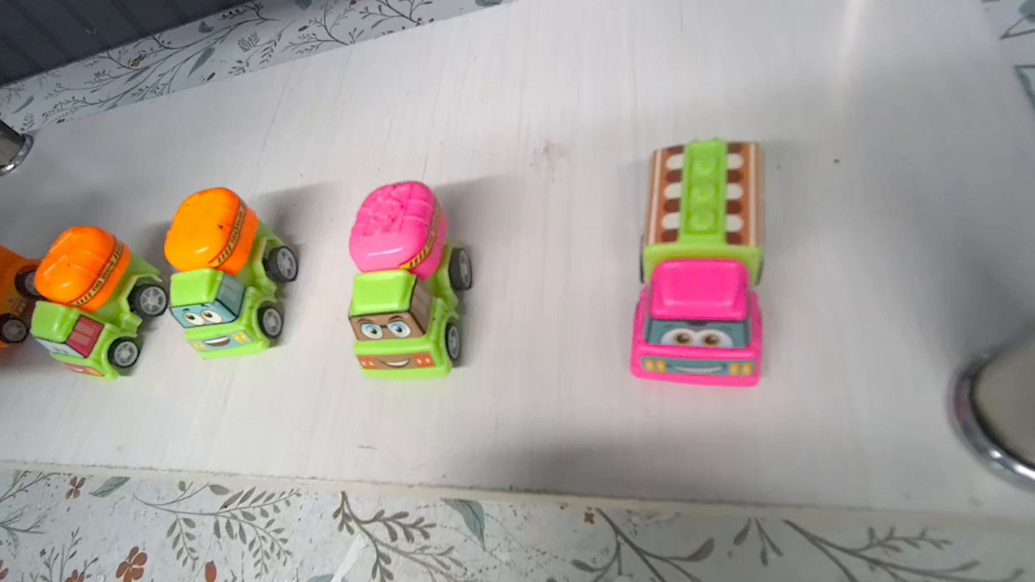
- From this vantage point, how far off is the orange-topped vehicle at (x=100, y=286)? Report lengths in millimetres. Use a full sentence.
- The distance from the camera to the orange-topped vehicle at (x=100, y=286) is 188 mm.
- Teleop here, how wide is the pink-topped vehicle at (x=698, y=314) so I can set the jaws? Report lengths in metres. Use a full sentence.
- The breadth of the pink-topped vehicle at (x=698, y=314) is about 0.026 m.
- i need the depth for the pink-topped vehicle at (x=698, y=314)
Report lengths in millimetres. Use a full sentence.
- The depth of the pink-topped vehicle at (x=698, y=314) is 111 mm.
